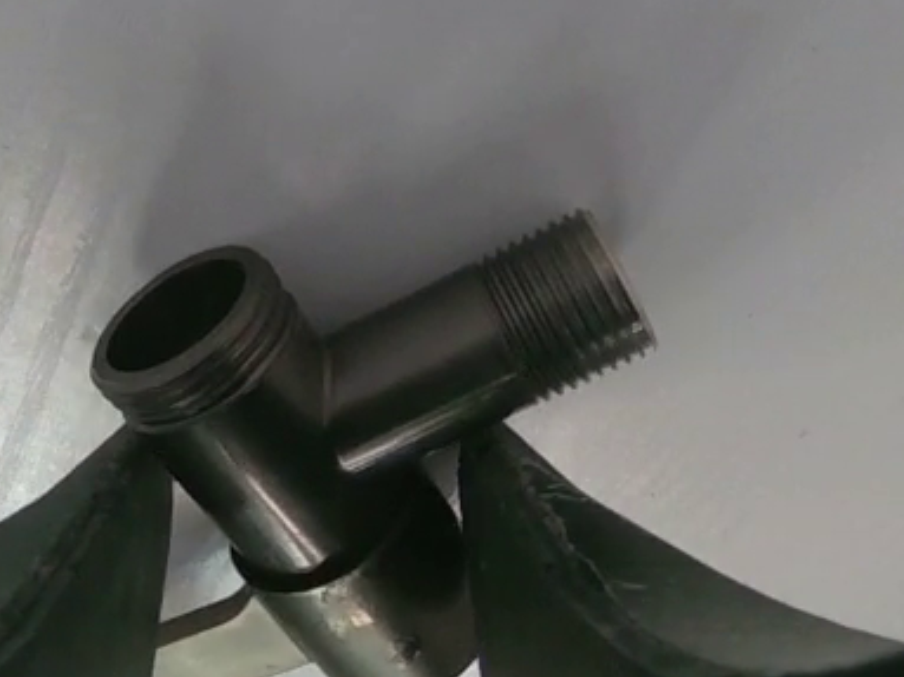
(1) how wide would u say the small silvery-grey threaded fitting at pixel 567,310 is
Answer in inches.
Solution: 0.6
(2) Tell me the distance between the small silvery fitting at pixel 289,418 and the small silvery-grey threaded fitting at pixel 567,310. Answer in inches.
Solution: 1.4
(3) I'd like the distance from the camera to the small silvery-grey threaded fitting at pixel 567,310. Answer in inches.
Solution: 4.8
